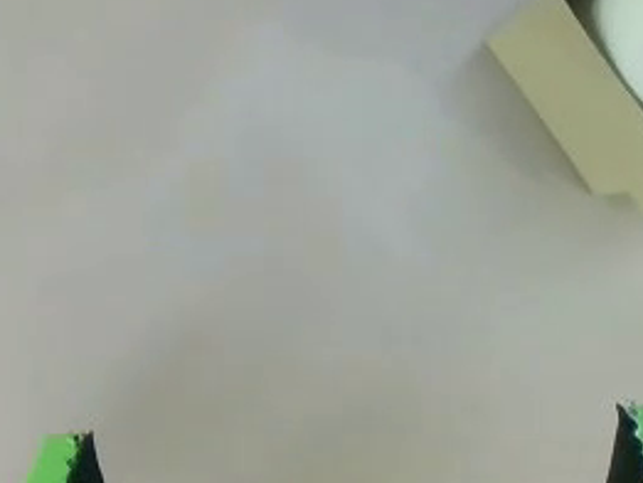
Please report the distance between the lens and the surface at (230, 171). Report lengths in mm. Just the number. 359
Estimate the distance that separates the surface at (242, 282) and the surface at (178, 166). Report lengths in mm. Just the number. 54
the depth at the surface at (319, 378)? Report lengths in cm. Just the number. 36.3
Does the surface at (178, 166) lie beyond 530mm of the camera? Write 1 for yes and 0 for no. 0
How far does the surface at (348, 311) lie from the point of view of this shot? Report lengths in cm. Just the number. 36.3
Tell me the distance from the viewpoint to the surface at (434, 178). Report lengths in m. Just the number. 0.365
